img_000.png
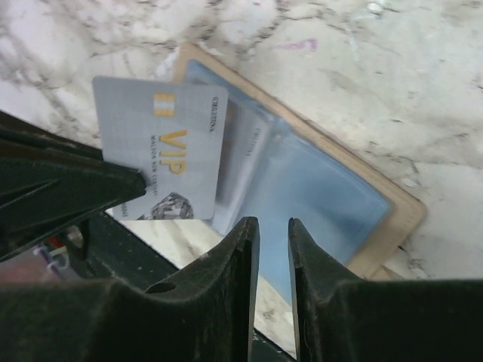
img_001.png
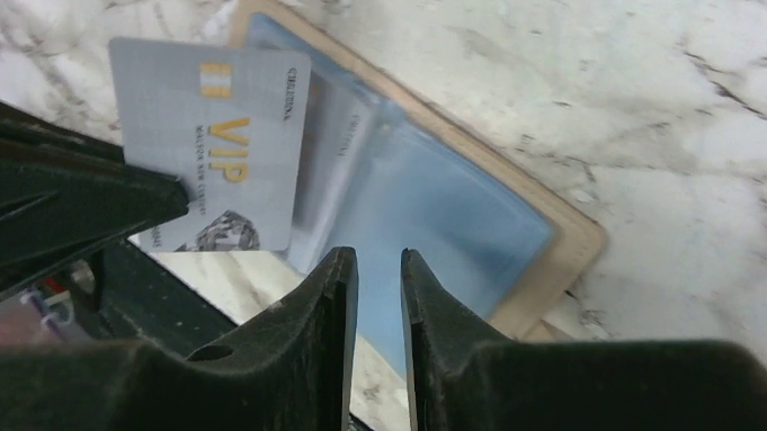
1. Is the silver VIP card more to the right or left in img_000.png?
left
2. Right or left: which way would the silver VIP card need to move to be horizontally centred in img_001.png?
right
